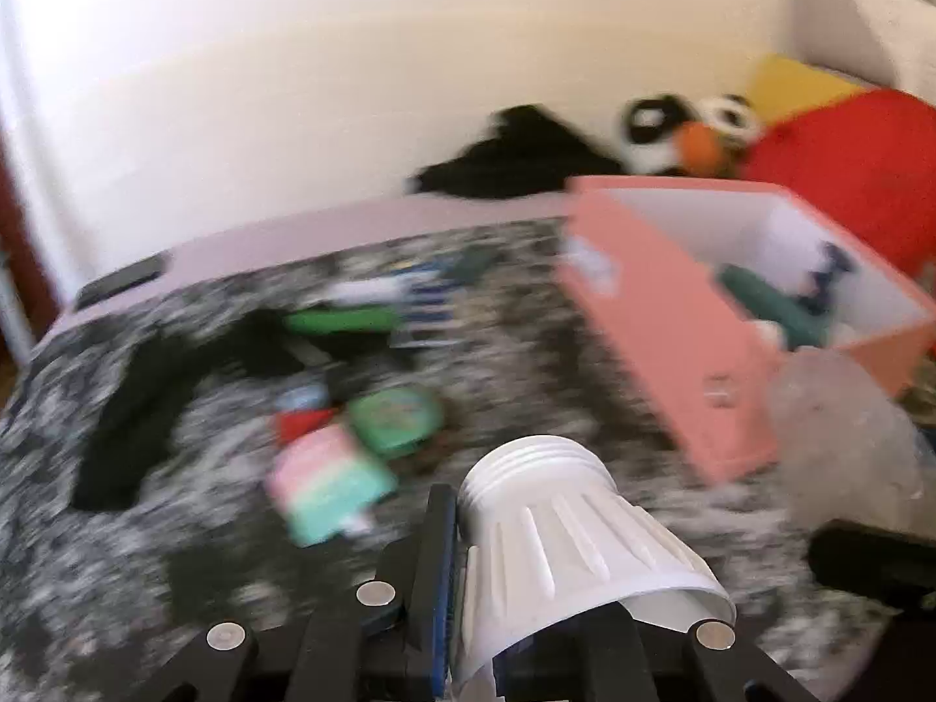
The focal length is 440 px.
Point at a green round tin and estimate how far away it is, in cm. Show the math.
Position in the image: (396, 417)
Opposite edges: (355, 435), (442, 406)
Apparent span = √((442 - 355)² + (435 - 406)²) = 92 px
Physical span ≈ 7.3 cm
Depth = focal length · physical span / apparent span = 440 · 7.3 / 92 = 34.9 cm
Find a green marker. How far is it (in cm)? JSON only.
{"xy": [344, 320], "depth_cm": 40.2}
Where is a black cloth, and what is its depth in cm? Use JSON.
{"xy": [149, 398], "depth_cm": 37.0}
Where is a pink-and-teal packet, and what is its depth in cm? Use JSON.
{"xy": [325, 489], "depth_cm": 30.2}
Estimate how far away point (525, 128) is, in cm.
74.9
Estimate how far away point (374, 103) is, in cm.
68.5
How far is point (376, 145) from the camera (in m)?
0.738
